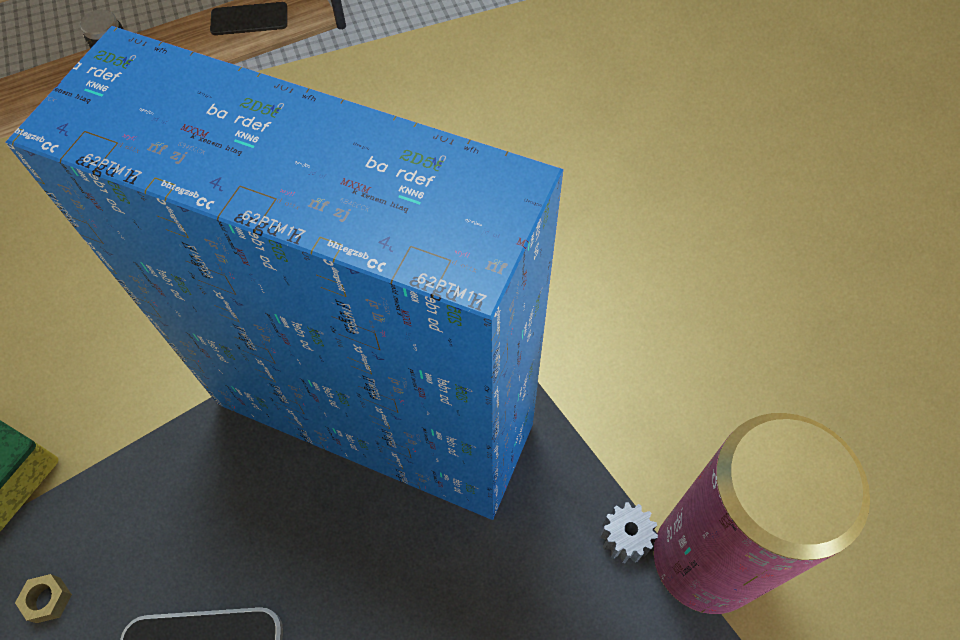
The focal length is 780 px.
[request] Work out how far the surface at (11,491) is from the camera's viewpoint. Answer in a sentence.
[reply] Its depth is about 396 mm.
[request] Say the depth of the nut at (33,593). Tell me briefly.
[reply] Roughly 383 mm from the viewpoint.
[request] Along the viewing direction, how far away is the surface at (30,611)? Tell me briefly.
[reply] Somewhere near 375 mm.
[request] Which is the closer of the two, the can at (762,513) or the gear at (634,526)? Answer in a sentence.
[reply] The can is closest.
